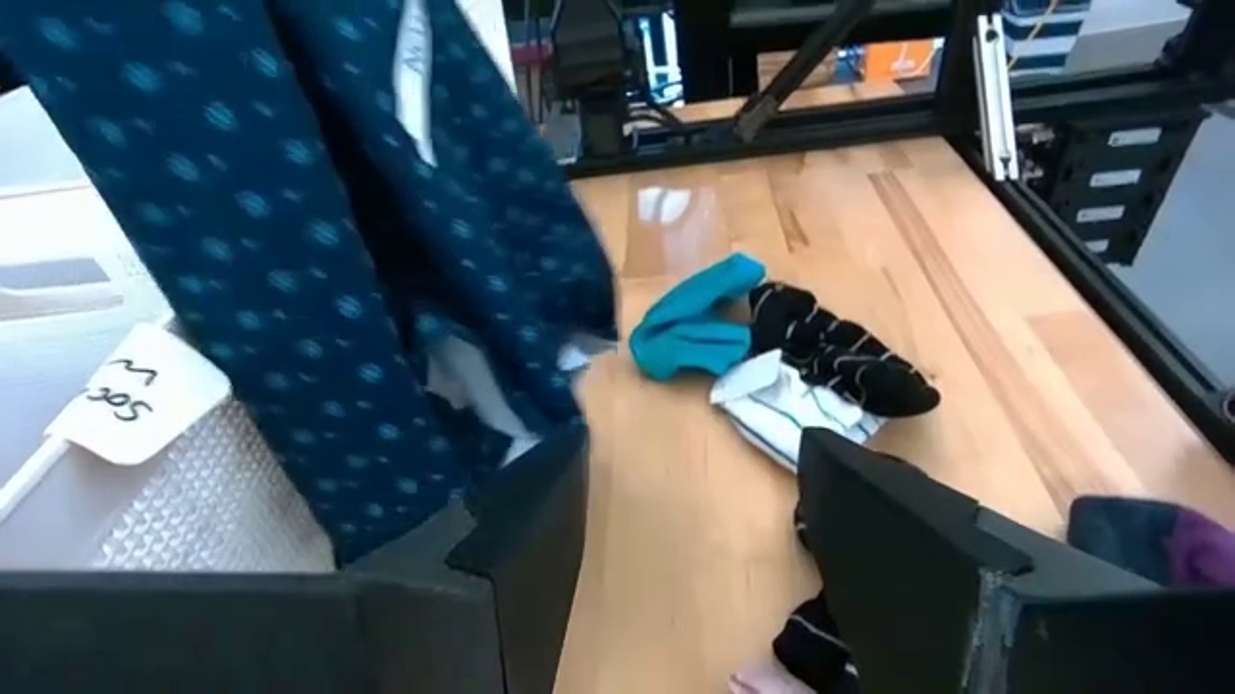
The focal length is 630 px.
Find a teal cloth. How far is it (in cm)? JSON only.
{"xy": [684, 338], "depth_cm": 46.6}
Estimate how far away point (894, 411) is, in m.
0.378
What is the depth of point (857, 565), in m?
0.082
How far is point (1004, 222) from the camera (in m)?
0.586
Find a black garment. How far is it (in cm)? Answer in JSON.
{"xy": [838, 355], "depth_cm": 40.2}
